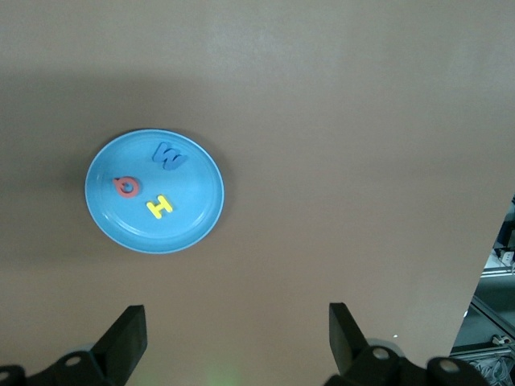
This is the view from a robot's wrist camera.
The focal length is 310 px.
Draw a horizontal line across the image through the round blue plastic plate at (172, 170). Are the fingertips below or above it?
In the image, the fingertips are below the round blue plastic plate at (172, 170).
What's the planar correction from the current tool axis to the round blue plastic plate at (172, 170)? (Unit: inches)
Go 4.6 inches left and 2.3 inches up.
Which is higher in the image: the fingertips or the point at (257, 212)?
The point at (257, 212) is higher in the image.
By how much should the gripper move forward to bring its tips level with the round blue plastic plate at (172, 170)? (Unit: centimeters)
31.6 centimeters in the pointing direction.
